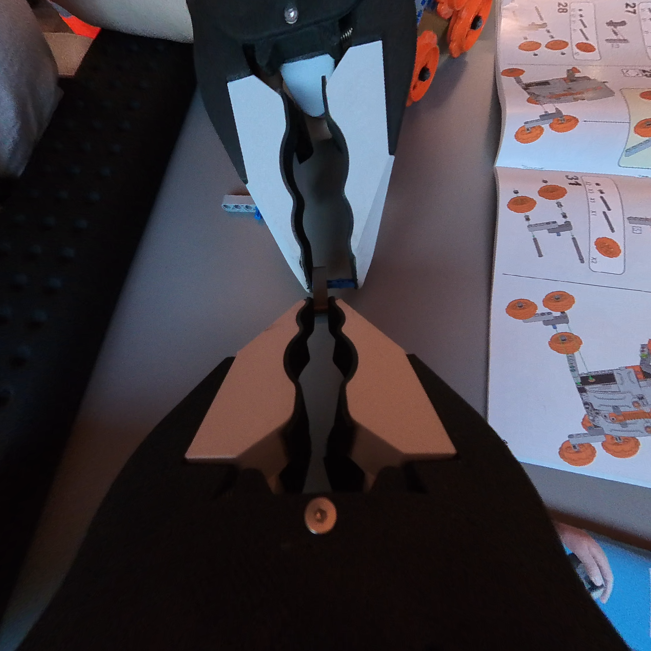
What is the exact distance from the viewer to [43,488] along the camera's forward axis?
151mm

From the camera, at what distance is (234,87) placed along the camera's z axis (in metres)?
0.122

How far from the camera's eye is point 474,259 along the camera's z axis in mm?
172

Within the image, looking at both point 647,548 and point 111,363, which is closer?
point 647,548

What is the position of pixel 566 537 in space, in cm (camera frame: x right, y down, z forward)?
(10.9, 9.6, 12.4)

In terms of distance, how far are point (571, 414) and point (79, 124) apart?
377mm

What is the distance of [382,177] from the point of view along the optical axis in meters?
0.127

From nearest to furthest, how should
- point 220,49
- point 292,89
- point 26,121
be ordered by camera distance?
point 220,49
point 292,89
point 26,121

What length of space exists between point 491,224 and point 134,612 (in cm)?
22.1

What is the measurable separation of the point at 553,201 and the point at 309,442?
0.208m

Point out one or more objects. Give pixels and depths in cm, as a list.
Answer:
- grey beam (237, 203): 19.2 cm
- blue pin (339, 282): 15.3 cm
- black dotted mat (69, 245): 17.4 cm

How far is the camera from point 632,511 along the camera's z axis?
0.129 m

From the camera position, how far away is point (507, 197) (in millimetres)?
175

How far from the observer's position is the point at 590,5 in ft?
0.732

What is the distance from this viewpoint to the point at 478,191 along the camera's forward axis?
185 mm

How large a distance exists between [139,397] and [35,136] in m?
0.216

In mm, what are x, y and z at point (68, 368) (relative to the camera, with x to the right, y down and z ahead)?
(-150, 25, 160)

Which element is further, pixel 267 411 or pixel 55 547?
pixel 55 547
